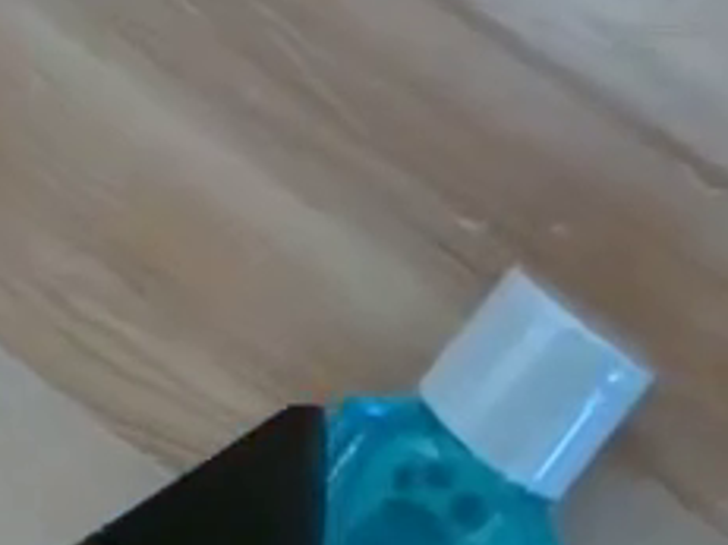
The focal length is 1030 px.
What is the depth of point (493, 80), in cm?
13.8
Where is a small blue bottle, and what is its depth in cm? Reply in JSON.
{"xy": [455, 461], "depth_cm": 12.4}
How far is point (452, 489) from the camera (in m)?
0.124
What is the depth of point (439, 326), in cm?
14.0
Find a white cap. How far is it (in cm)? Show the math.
Pixel: (534, 385)
Opposite edges: (461, 332), (602, 443)
Size in the image = √((602 − 461)² + (443 − 332)²) = 179 px
Actual size ≈ 2.1 cm
Depth = focal length × actual size / size in the image = 1030 × 2.1 / 179 = 12.1 cm
